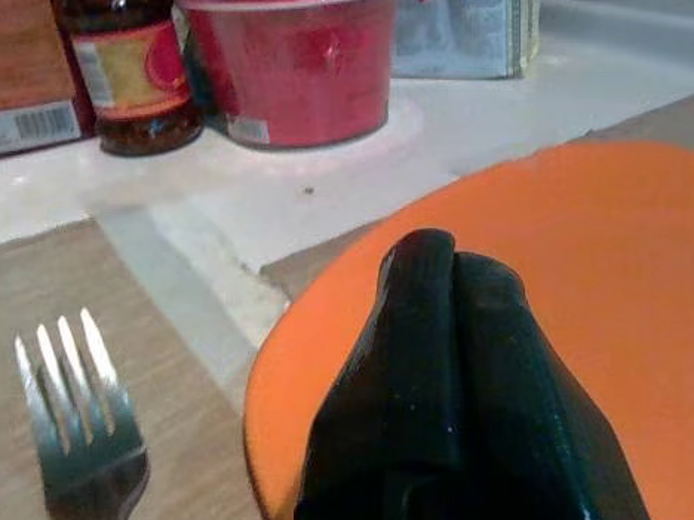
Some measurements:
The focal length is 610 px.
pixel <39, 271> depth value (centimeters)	25.9
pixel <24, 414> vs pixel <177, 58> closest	pixel <24, 414>
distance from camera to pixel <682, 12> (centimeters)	40.3
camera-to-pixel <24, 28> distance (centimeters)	34.4
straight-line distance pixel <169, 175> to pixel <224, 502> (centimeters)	21.8
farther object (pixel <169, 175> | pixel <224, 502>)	pixel <169, 175>
